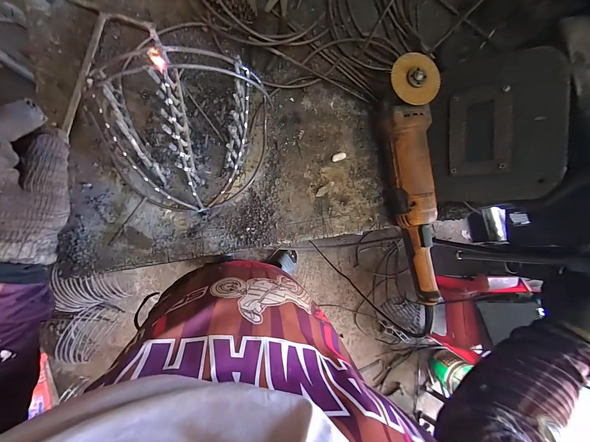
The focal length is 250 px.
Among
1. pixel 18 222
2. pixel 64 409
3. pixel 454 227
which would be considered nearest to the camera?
pixel 64 409

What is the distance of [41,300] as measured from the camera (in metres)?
0.281

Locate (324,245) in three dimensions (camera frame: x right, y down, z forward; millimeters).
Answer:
(152, 128, 1321)

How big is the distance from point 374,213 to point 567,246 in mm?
299

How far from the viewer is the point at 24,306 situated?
25.6 centimetres

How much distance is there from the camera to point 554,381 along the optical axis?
337 mm

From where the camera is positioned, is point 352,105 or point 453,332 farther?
point 453,332

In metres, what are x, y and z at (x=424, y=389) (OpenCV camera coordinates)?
(0.708, 0.924, 1.380)

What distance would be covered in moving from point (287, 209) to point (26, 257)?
31.1 centimetres

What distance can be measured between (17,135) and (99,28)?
0.236 meters

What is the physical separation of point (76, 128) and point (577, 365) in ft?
2.550

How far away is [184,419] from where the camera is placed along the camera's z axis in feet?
0.484

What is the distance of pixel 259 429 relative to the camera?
0.496ft

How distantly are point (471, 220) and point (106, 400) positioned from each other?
187.5cm

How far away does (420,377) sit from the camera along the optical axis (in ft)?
4.525

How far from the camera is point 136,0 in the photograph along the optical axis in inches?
15.33

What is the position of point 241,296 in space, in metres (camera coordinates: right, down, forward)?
(-0.060, 0.086, 0.284)

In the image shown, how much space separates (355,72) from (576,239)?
1.422ft

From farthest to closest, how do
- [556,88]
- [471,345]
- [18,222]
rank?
1. [471,345]
2. [556,88]
3. [18,222]

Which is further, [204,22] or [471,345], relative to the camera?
[471,345]

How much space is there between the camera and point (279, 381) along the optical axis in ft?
0.740

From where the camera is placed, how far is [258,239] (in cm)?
40.6

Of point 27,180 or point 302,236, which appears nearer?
point 27,180
